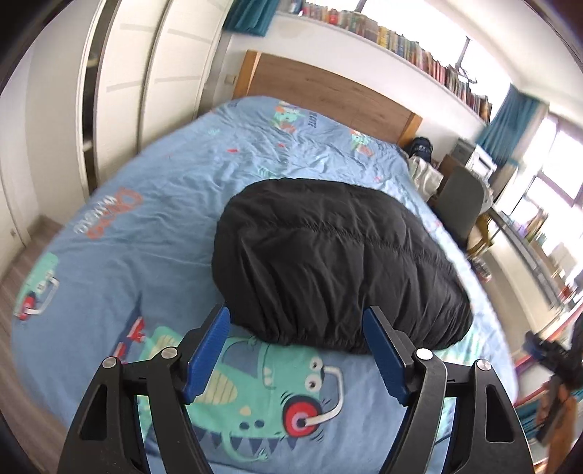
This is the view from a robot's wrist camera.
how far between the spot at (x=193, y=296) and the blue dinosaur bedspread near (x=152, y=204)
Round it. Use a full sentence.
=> Measured point to point, the spot at (x=193, y=296) and the blue dinosaur bedspread near (x=152, y=204) are 0.28 meters apart.
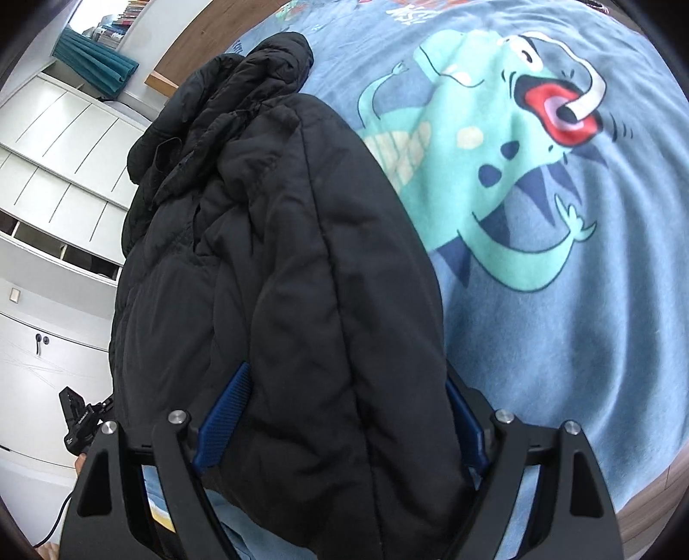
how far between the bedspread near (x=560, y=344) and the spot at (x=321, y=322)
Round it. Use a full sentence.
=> Measured point to point, the bedspread near (x=560, y=344) and the spot at (x=321, y=322) are 0.10 meters apart.
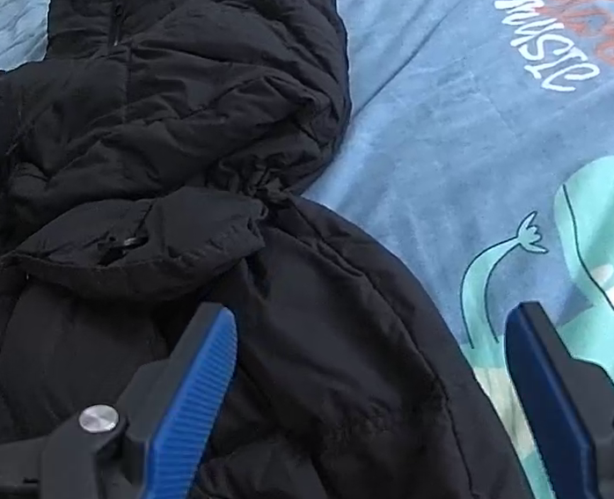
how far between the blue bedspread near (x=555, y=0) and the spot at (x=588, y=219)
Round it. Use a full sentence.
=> Measured point to point, the blue bedspread near (x=555, y=0) and the spot at (x=588, y=219) are 0.25 meters apart.
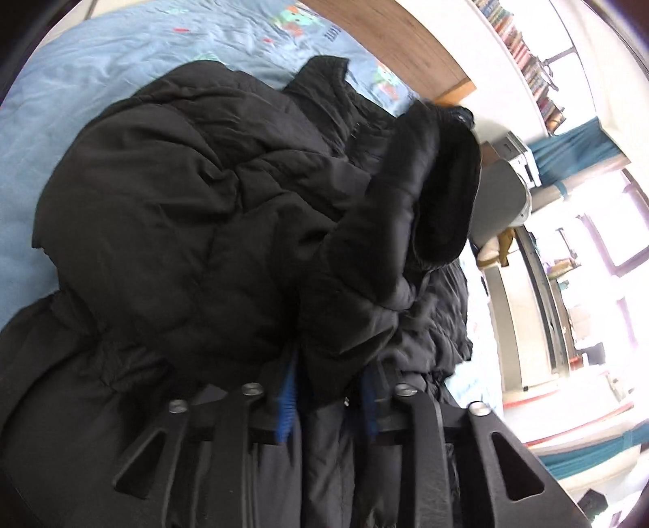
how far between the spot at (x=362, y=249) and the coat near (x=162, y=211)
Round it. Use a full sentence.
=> Measured point to point, the spot at (x=362, y=249) and the coat near (x=162, y=211) are 0.09 meters apart.
